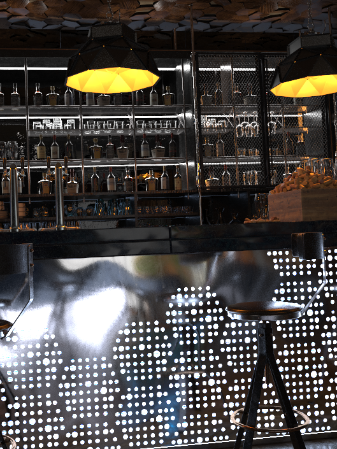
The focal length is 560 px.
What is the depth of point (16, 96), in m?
6.00
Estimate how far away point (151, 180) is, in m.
6.15
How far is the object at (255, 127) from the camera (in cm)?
648.6
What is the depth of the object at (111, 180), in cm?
614.1
